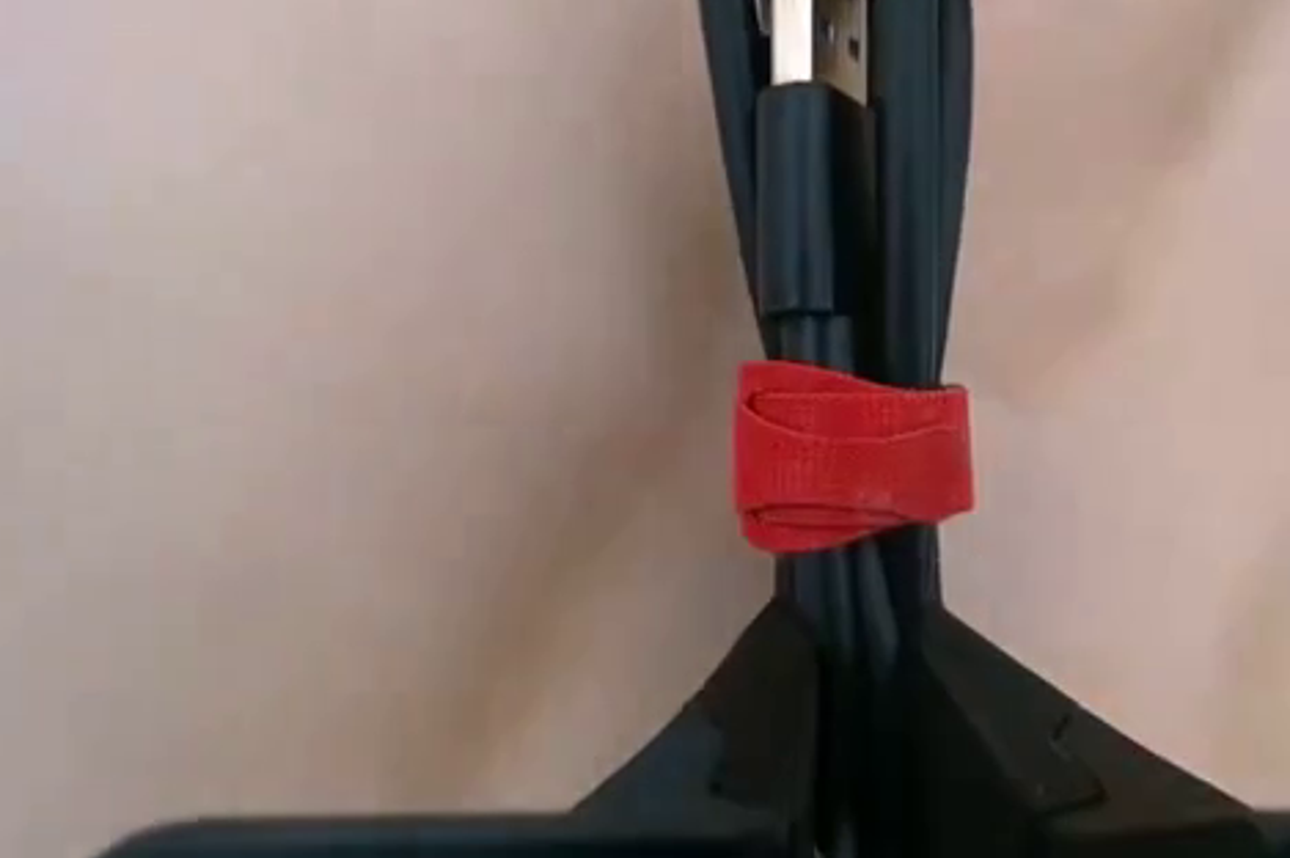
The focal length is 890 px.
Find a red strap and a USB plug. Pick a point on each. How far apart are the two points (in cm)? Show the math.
Red strap: pixel (851, 455), depth ≈ 8.4 cm
USB plug: pixel (823, 45), depth ≈ 8.8 cm
Difference across the image ≈ 4.1 cm
Depth difference = 8.8 − 8.4 = 0.4 cm
Total distance = √(difference across the image² + depth difference²) = √(4.1² + 0.4²) = 4.1 cm
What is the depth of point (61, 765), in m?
0.098
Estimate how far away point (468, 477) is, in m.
0.111
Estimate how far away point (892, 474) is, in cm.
8.5
